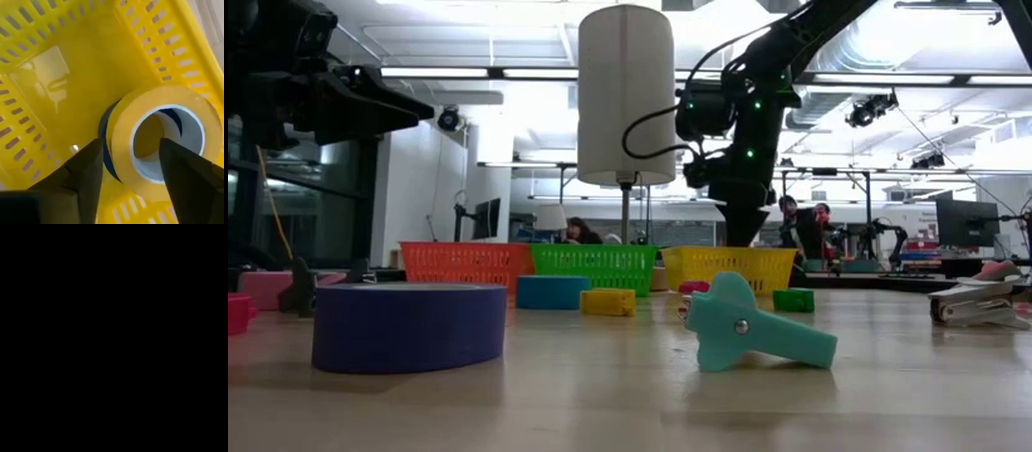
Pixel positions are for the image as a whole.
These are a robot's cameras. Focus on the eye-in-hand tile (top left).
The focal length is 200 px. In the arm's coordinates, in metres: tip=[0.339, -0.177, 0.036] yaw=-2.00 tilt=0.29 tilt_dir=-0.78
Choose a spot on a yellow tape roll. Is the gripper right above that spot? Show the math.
Yellow tape roll: pixel (122, 144)
Going straight down, the gripper lands at: (135, 145)
Error right in the image ≈ -0.008 m
Error up in the image ≈ 0.003 m
Image right, in the arm's axes = (cos(yaw), sin(yaw)) = (cos(-2.00), sin(-2.00)) = (-0.416, -0.909)
Image up, in the arm's axes = (-sin(yaw), cos(yaw)) = (0.909, -0.416)
Move = error right × image right + error up × image up = -0.008 × (-0.416, -0.909) + 0.003 × (0.909, -0.416) = (0.006, 0.006) m
New position = tip + move = (0.339, -0.177) + (0.006, 0.006) = (0.345, -0.171) m
Distance to move = √(0.006² + 0.006²) = 0.008 m
Lined up (within 0.02 m)? 0.008 < 0.02, so yes
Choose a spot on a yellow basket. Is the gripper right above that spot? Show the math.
Yellow basket: pixel (5, 92)
Going straight down, the gripper lands at: (135, 145)
Error right in the image ≈ -0.076 m
Error up in the image ≈ 0.028 m
Image right, in the arm's axes = (cos(yaw), sin(yaw)) = (cos(-2.00), sin(-2.00)) = (-0.416, -0.909)
Image up, in the arm's axes = (-sin(yaw), cos(yaw)) = (0.909, -0.416)
Move = error right × image right + error up × image up = -0.076 × (-0.416, -0.909) + 0.028 × (0.909, -0.416) = (0.057, 0.057) m
New position = tip + move = (0.339, -0.177) + (0.057, 0.057) = (0.396, -0.120) m
Distance to move = √(0.057² + 0.057²) = 0.081 m
Lined up (within 0.02 m)? 0.081 ≥ 0.02, so no
